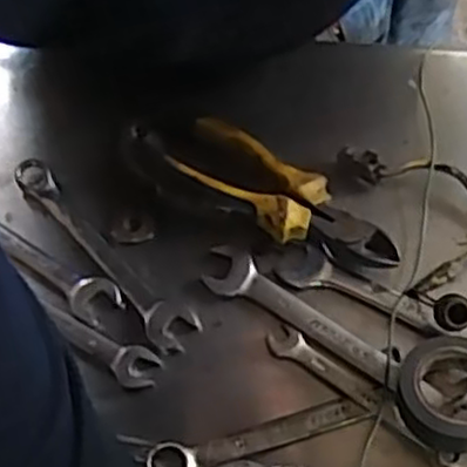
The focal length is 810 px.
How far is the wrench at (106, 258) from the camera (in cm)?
44.8
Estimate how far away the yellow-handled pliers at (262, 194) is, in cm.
45.0
